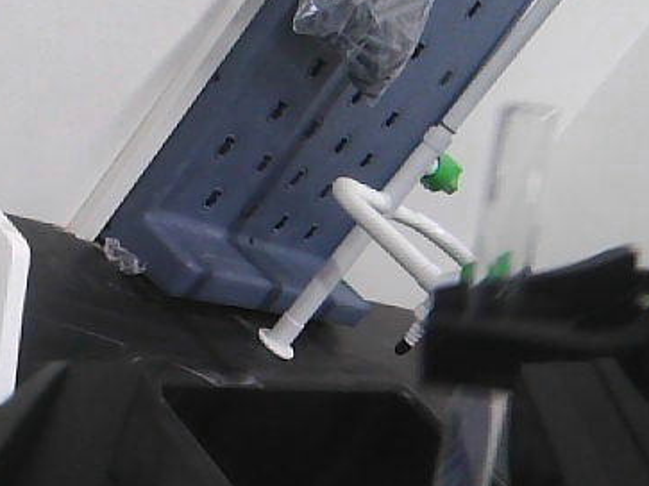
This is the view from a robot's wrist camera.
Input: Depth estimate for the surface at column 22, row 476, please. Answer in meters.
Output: 0.096
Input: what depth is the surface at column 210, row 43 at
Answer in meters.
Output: 0.776
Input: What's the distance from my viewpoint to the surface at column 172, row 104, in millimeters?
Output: 791
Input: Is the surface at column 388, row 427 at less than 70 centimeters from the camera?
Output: Nope
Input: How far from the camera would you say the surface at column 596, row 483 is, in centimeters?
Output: 9.1
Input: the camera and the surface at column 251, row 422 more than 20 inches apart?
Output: Yep
